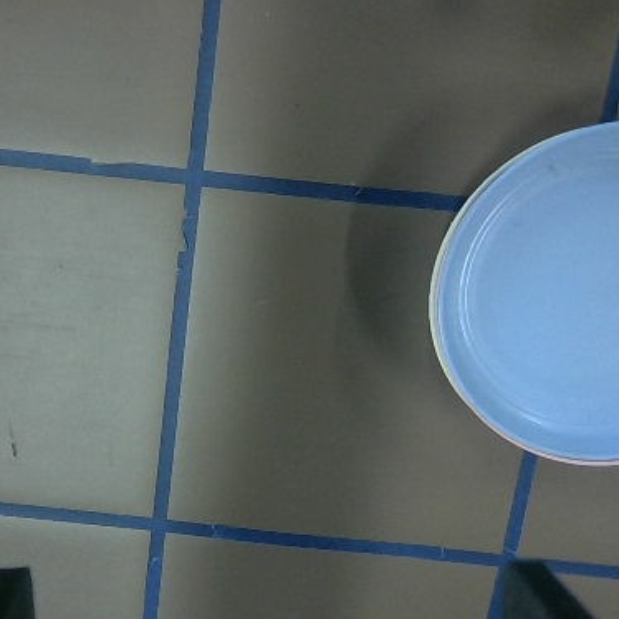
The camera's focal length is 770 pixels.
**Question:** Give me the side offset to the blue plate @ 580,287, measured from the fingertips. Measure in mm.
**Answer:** Right: 222 millimeters

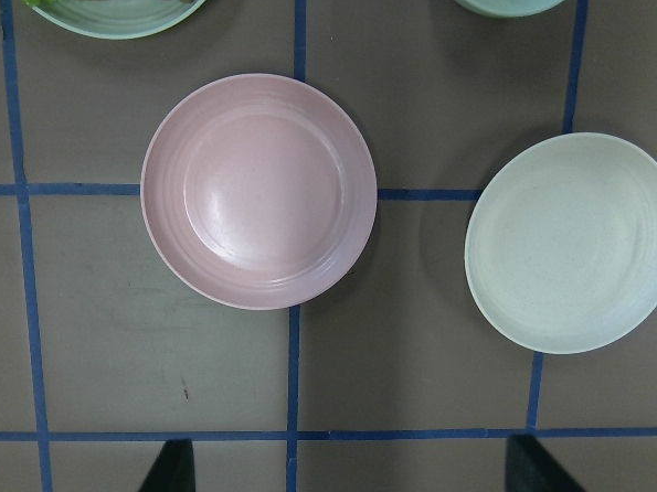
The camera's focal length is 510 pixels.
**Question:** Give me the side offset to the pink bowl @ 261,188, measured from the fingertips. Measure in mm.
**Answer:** Left: 53 millimeters

